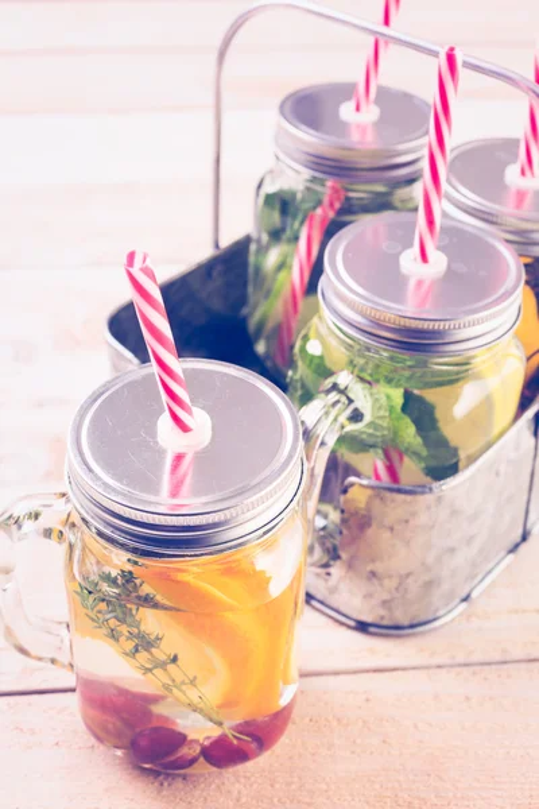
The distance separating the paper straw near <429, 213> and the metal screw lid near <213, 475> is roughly 12.6 cm.
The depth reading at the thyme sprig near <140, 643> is 53.3 cm.
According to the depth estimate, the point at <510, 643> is 62.0 cm from the camera.
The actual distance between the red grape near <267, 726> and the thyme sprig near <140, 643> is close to 6.1 cm.
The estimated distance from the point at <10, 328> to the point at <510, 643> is 26.3 cm.
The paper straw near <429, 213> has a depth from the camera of 57.5 cm.
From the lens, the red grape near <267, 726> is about 56.6 cm away.
